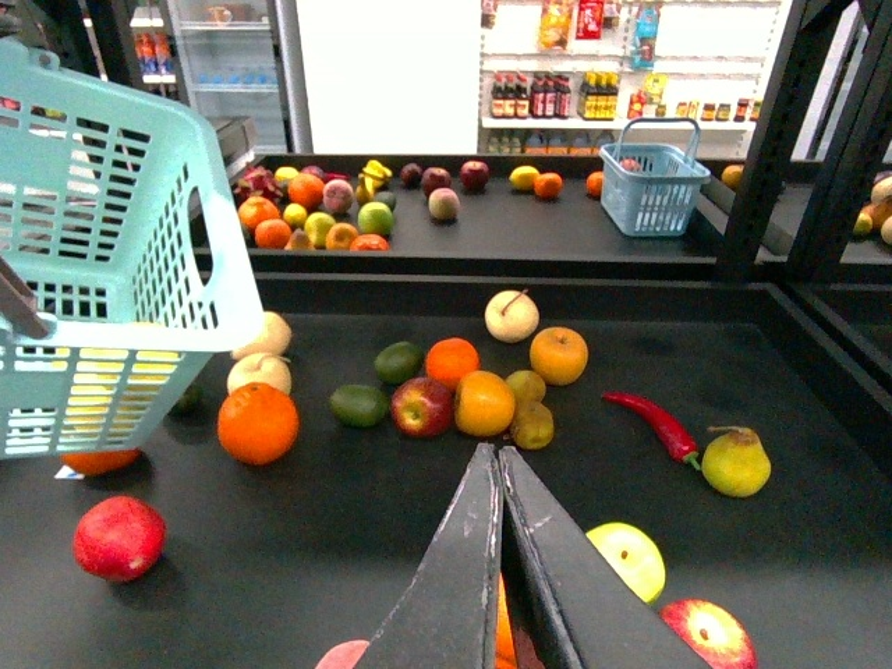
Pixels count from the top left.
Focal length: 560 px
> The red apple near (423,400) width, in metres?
0.08
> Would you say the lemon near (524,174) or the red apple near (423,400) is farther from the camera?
lemon
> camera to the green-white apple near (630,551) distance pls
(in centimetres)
51
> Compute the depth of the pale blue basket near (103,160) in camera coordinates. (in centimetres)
48
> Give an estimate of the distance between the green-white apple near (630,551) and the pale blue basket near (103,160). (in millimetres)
586
